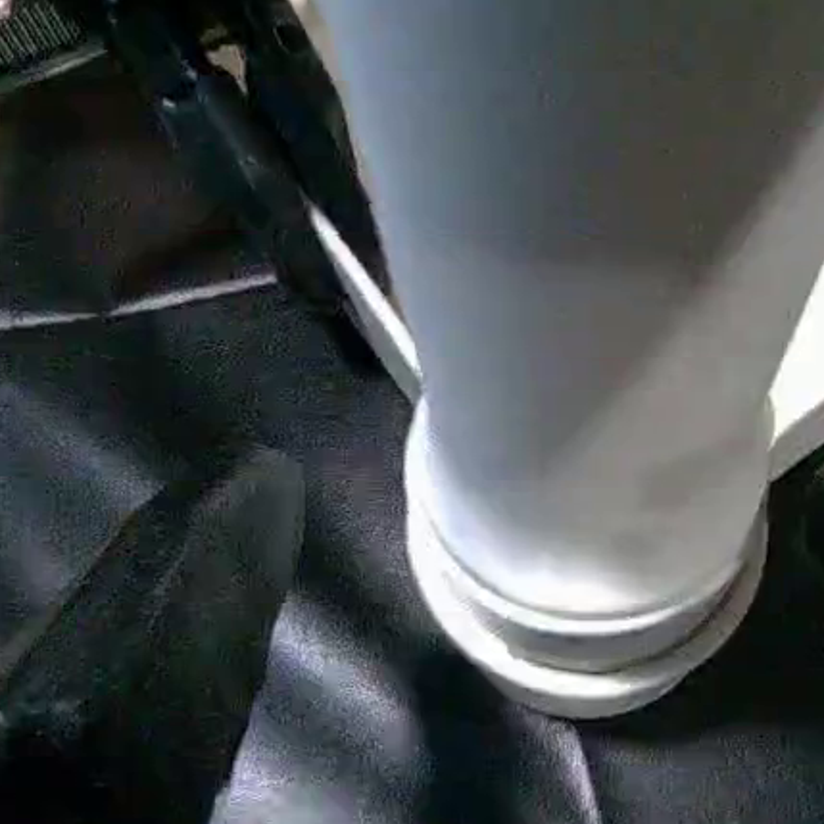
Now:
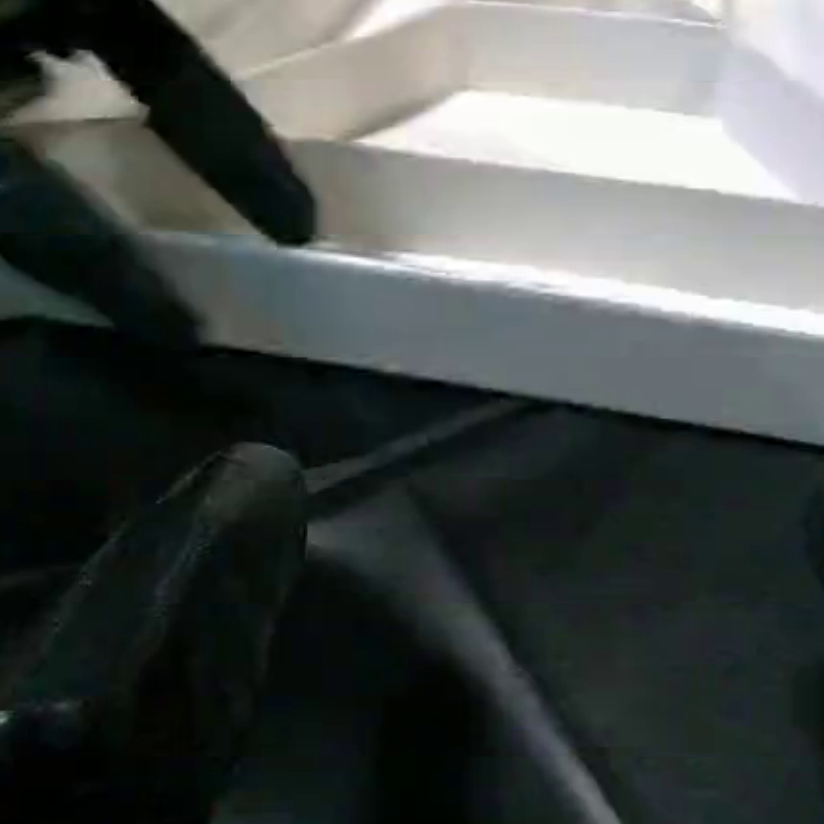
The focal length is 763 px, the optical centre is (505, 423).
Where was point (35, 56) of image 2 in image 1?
out of view
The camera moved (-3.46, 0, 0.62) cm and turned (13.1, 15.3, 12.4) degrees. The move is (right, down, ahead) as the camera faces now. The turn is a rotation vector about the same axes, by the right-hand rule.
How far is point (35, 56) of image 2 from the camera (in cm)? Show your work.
Match in image 1: out of view, so can't triangulate
Depth by eye ≈ 16.5 cm
